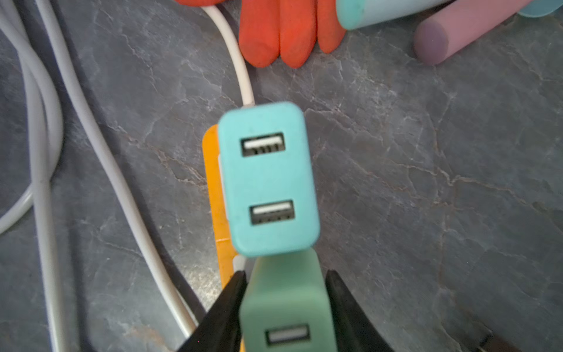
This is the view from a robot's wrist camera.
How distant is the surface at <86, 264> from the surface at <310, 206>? 6.5 in
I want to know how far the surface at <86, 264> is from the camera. 5.1 in
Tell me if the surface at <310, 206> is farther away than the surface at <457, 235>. no
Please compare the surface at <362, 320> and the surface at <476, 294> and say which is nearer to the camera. the surface at <362, 320>
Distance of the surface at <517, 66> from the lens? 5.3 in
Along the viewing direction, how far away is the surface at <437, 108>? 5.2 in
